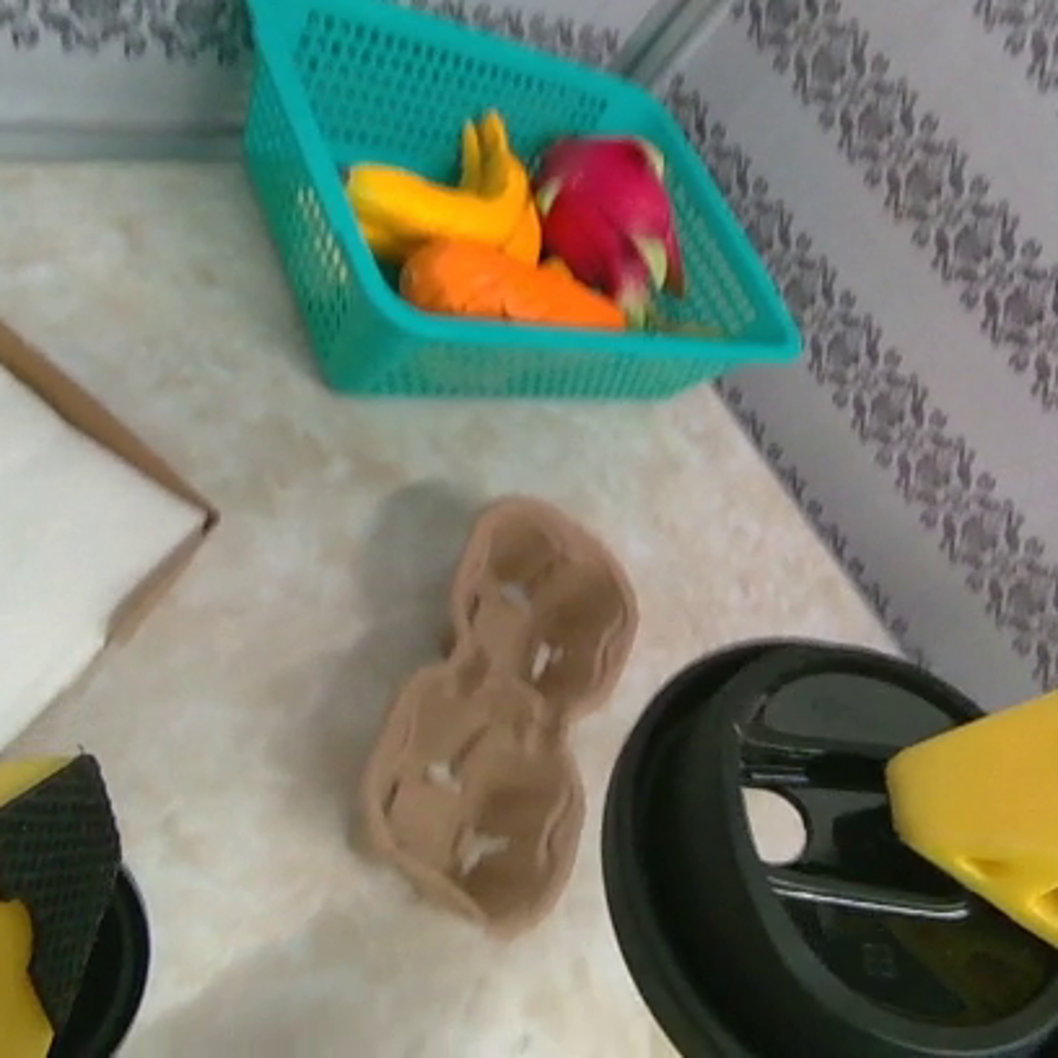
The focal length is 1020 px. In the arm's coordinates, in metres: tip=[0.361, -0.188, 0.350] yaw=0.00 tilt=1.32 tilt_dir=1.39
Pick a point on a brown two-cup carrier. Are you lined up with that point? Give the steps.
Brown two-cup carrier: pixel (496, 709)
Where the gripper would land, going straight down: below the picture
Error right in the picture ≈ 0.149 m
Error up in the picture ≈ 0.210 m
Picture right, in the arm's axes = (cos(yaw), sin(yaw)) = (cos(0.00), sin(0.00)) = (1.000, 0.000)
Picture up, in the arm's axes = (-sin(yaw), cos(yaw)) = (0.000, 1.000)
Move = error right · picture right + error up · picture up = 0.149 · (1.000, 0.000) + 0.210 · (0.000, 1.000) = (0.149, 0.210) m
Target = tip + move = (0.361, -0.188) + (0.149, 0.210) = (0.510, 0.022) m
Distance to move = √(0.149² + 0.210²) = 0.257 m
Lined up (within 0.02 m)? 0.257 ≥ 0.02, so no
